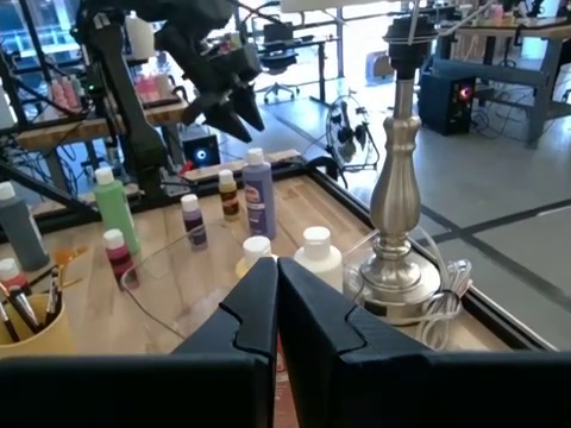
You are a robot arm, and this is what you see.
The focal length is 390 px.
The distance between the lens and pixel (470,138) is 335.6 cm.
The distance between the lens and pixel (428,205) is 245.1 cm.
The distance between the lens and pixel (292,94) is 482.8 cm.
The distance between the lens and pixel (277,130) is 368.3 cm.
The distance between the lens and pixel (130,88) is 75.9 cm.
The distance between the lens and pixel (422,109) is 347.5 cm.
